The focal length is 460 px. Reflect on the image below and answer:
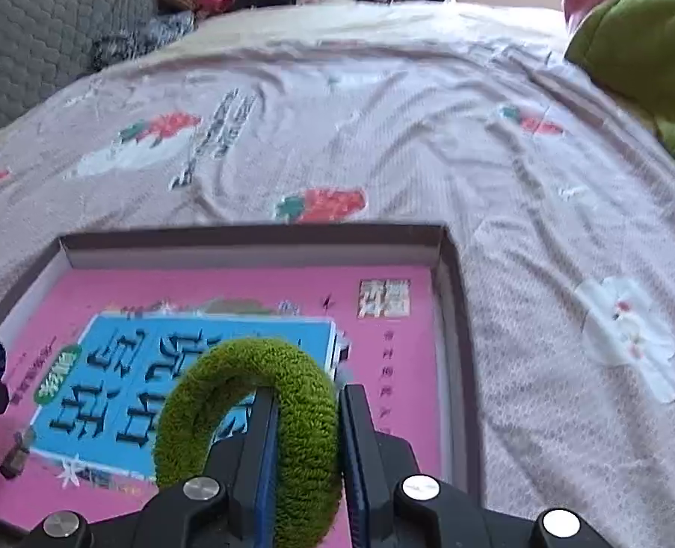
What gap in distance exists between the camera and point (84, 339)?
0.882 ft

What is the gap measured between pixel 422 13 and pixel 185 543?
1.373 metres

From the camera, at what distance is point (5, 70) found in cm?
78.2

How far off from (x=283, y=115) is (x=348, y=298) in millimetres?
324

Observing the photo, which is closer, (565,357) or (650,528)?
(650,528)

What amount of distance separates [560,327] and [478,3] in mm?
2643

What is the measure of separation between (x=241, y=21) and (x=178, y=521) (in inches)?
59.72

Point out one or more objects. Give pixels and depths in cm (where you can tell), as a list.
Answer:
- fuzzy green ring [307,438]
- box [456,298]: 24.7 cm

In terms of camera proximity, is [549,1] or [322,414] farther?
[549,1]

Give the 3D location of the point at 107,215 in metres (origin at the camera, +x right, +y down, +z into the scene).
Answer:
(-0.217, -0.057, 0.394)

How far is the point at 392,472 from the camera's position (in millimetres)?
83

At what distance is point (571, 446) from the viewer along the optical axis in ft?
0.617

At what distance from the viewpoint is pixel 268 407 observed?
10.7 centimetres

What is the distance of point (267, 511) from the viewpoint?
0.076 meters

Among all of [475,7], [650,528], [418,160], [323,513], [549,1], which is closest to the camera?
[323,513]

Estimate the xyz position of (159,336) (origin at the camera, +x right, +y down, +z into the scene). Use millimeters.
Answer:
(-109, 38, 266)

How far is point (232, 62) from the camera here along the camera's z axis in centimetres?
75.1

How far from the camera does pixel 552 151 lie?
1.350ft
